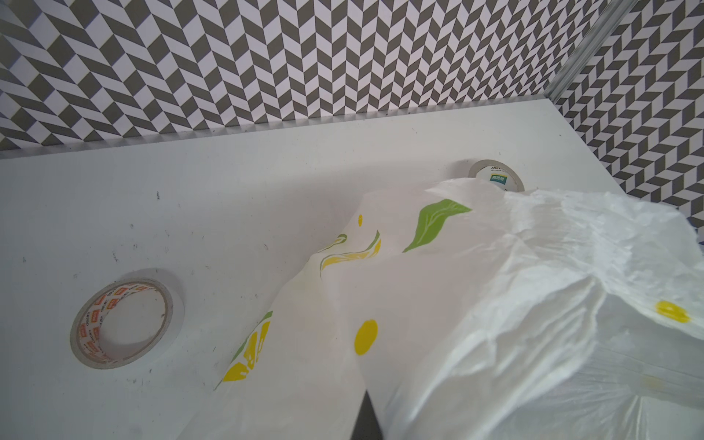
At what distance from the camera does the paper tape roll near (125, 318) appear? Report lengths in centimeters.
about 29.3 centimeters

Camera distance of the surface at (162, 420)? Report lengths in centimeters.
about 26.0 centimeters

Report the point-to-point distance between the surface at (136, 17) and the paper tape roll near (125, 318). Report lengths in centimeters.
about 34.4 centimeters

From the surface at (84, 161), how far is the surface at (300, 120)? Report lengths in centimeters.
about 33.1 centimeters

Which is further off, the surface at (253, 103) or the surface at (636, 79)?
the surface at (636, 79)

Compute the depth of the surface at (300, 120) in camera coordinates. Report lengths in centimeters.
about 49.0 centimeters

